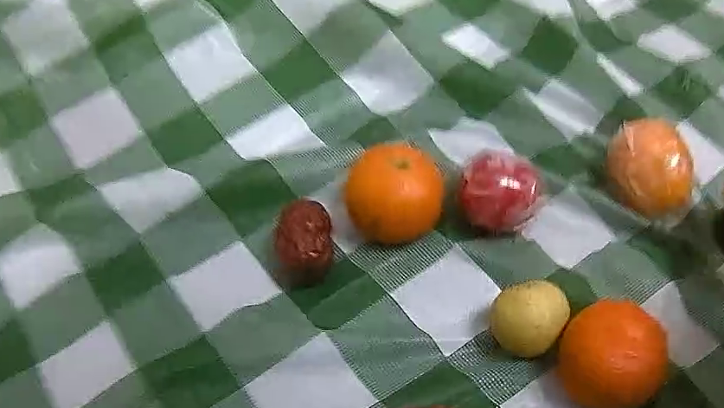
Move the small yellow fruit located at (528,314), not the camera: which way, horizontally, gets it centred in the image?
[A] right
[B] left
B
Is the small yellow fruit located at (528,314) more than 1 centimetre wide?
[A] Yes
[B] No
A
